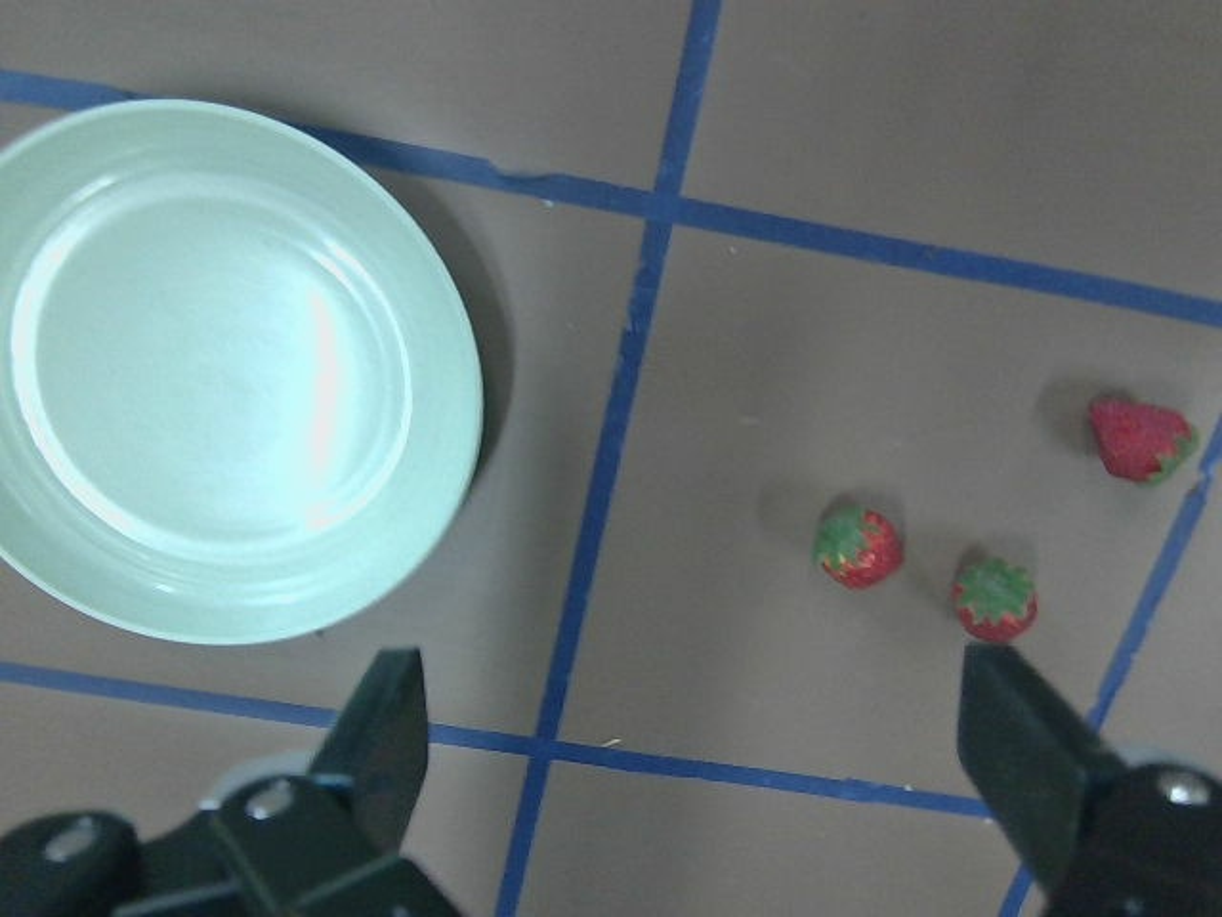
* **the small red strawberry @ column 860, row 549 depth (from camera):** 33.8 cm.
* **width of the small red strawberry @ column 860, row 549 in scene:** 3.1 cm.
